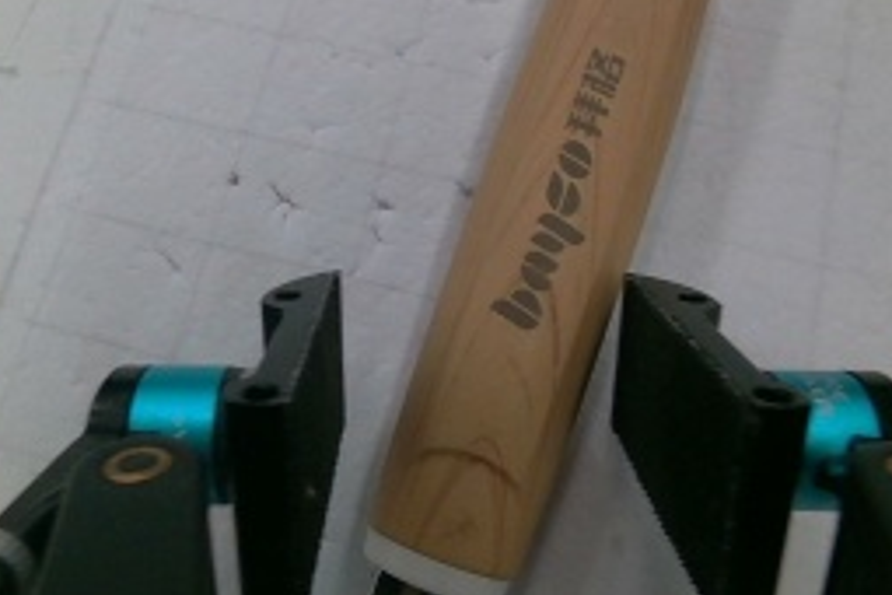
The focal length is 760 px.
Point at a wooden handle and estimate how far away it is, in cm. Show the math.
Pixel: (554, 218)
Edges: (475, 198), (631, 251)
Apparent span = √((631 − 475)² + (251 − 198)²) = 165 px
Real span ≈ 2.2 cm
Depth = focal length × real span ÷ apparent span = 760 × 2.2 ÷ 165 = 10.1 cm
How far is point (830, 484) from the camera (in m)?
0.073
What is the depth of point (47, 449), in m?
0.117
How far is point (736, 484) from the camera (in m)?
0.070
